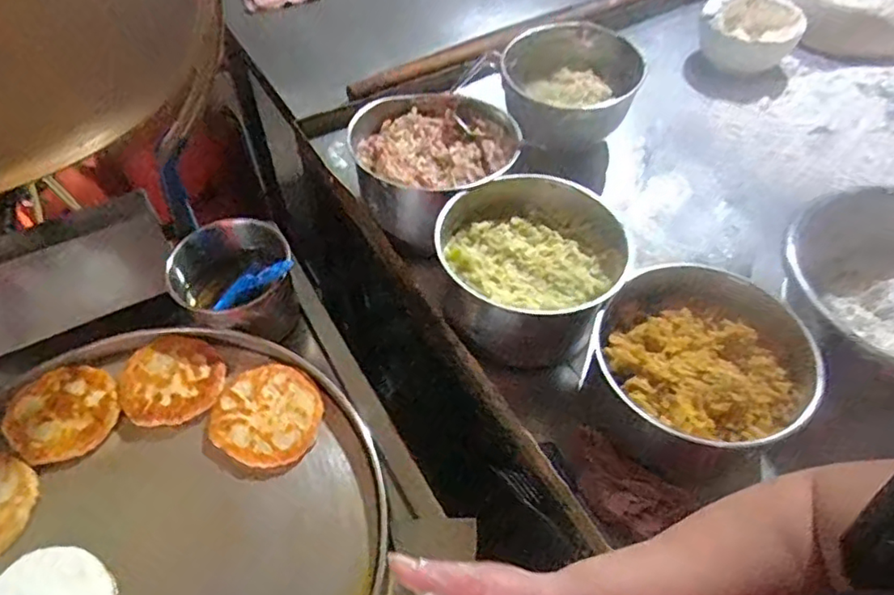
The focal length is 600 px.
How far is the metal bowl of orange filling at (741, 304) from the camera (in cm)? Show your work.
Edges: (623, 283), (800, 430)
True span: about 24.2 cm
Span in pixels = sqrt((800 - 623)^2 + (430 - 283)^2) = 230 px
Distance = focal length * true span / span in pixels = 600 * 24.2 / 230 = 63.1 cm
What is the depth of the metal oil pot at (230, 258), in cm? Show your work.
Edges: (165, 279), (292, 280)
True span: about 16.7 cm
Span in pixels = sqrt((292 - 165)^2 + (280 - 279)^2) = 127 px
Distance = focal length * true span / span in pixels = 600 * 16.7 / 127 = 78.9 cm
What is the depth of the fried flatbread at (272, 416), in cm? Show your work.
Edges: (208, 416), (323, 415)
True span: about 13.6 cm
Span in pixels = sqrt((323 - 208)^2 + (416 - 415)^2) = 115 px
Distance = focal length * true span / span in pixels = 600 * 13.6 / 115 = 71.0 cm
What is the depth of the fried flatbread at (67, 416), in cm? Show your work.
Edges: (3, 417), (119, 417)
True span: about 13.7 cm
Span in pixels = 119 - 3 = 116 px
Distance = focal length * true span / span in pixels = 600 * 13.7 / 116 = 70.9 cm
